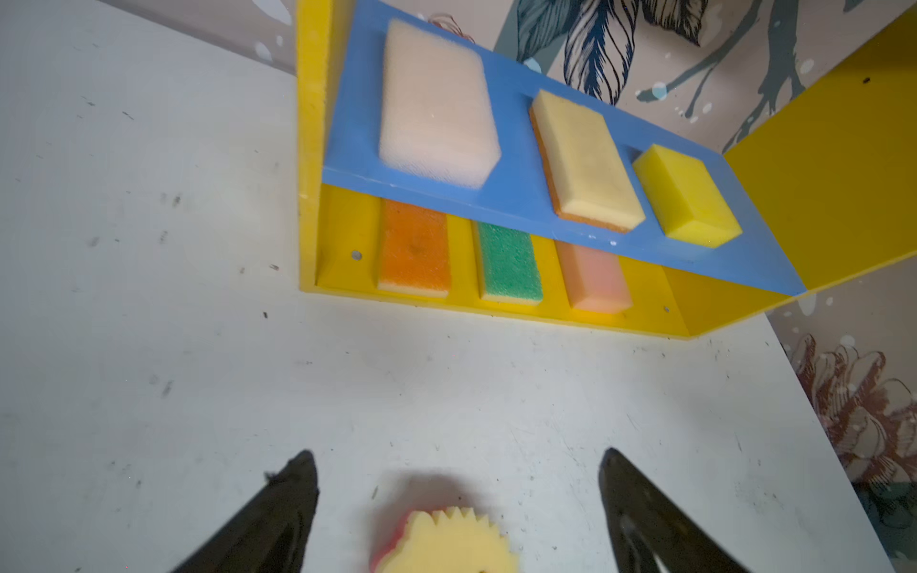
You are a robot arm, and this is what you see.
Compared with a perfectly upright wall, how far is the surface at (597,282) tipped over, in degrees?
87°.
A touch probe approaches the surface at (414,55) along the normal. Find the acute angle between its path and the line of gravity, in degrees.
1°.
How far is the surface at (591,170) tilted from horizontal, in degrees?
1°.
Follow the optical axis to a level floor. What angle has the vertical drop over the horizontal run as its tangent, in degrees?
53°.
